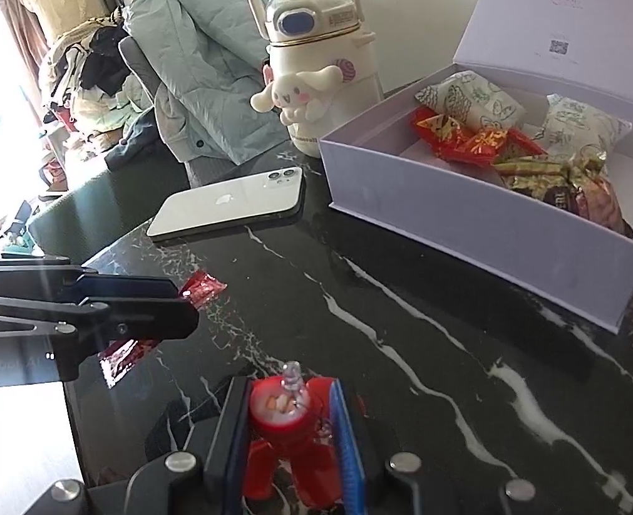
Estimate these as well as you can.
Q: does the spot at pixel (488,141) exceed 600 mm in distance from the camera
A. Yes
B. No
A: B
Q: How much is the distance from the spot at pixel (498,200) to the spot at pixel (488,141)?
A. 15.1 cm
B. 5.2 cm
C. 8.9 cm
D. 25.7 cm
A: C
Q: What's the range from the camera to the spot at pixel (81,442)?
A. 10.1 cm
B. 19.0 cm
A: B
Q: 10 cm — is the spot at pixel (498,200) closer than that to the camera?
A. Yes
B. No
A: B
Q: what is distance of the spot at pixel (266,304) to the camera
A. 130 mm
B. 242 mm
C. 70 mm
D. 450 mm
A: B
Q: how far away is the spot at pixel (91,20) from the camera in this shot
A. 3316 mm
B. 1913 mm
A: B
